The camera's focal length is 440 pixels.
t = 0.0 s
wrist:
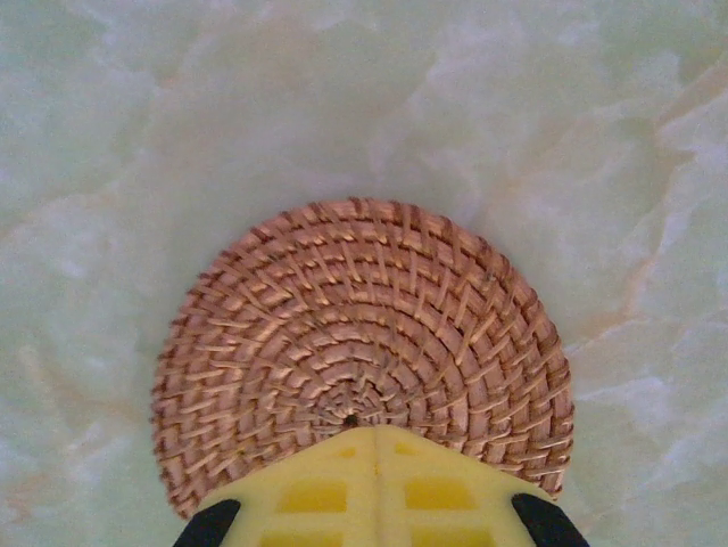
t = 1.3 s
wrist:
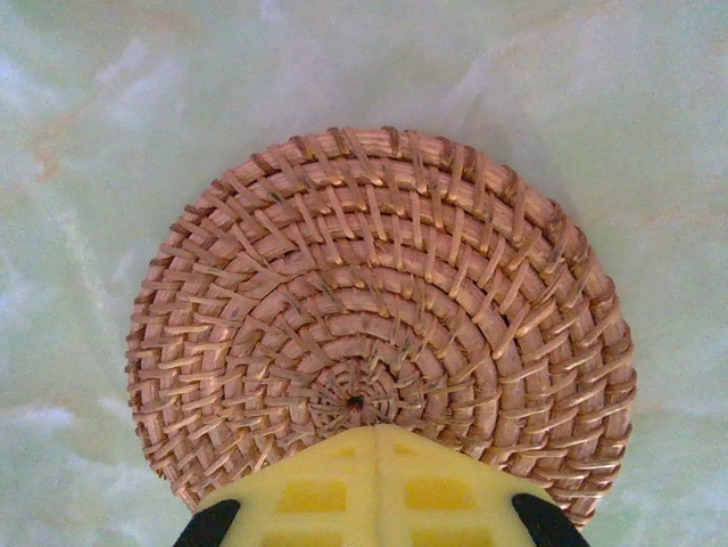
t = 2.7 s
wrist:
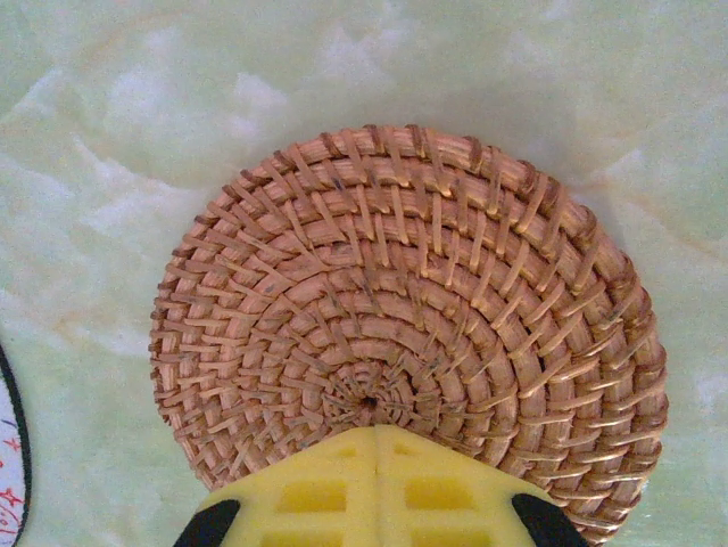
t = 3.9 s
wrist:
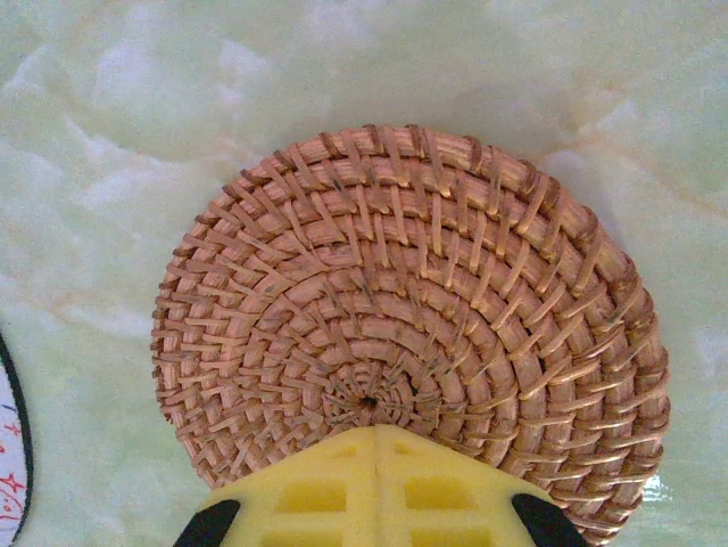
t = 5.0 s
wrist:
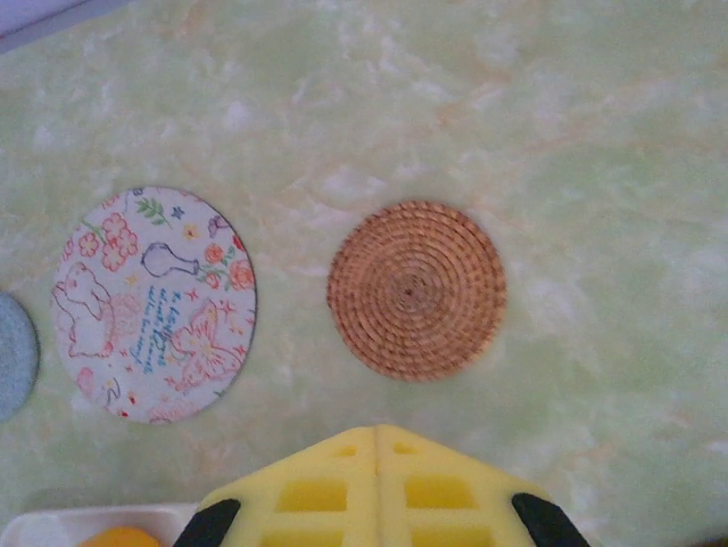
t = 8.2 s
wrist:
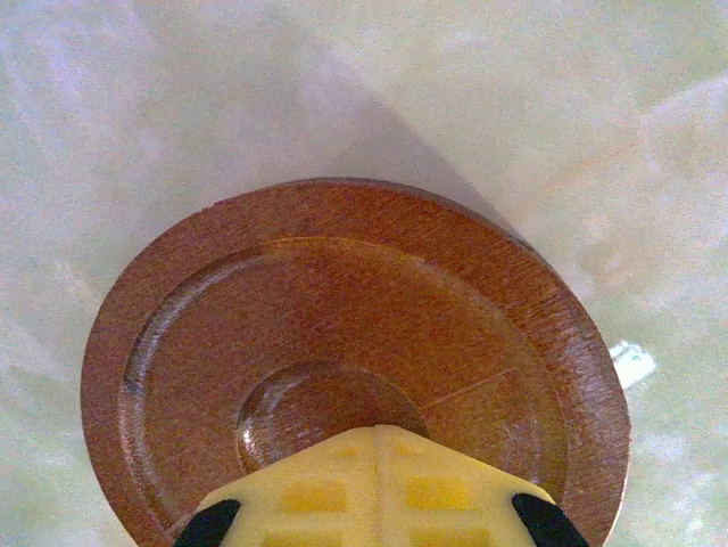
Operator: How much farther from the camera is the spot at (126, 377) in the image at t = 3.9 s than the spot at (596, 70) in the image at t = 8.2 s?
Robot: 4.2 centimeters.
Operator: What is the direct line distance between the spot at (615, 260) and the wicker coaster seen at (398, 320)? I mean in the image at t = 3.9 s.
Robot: 3.9 centimeters.
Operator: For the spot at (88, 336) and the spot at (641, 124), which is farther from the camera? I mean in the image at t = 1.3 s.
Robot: The spot at (88, 336).
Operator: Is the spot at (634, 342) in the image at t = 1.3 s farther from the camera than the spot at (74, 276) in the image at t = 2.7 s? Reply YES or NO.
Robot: NO.
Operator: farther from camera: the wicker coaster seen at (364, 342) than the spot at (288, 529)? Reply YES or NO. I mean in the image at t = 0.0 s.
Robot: YES.
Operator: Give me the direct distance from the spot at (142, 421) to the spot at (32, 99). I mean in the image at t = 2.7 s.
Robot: 8.2 centimeters.
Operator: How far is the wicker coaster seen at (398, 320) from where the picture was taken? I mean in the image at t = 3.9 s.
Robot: 8.7 centimeters.
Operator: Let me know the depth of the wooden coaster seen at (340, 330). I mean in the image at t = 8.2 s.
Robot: 8.2 centimeters.
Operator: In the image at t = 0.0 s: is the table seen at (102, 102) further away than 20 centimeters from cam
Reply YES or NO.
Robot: NO.
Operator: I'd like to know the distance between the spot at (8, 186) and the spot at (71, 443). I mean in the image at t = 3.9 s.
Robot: 7.3 centimeters.
